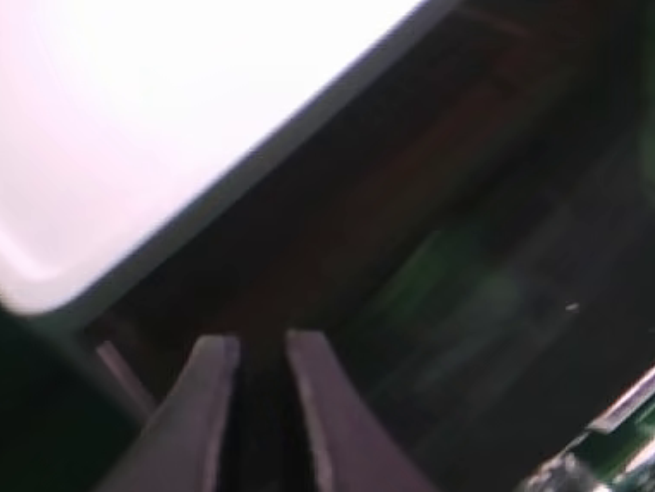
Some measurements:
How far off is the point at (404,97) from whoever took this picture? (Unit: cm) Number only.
39.7
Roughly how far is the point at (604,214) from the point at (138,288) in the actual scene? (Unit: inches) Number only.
12.3
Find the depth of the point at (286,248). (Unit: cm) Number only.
38.5
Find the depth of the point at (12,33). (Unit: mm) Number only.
371
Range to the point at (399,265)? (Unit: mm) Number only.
441
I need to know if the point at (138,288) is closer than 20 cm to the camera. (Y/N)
N.
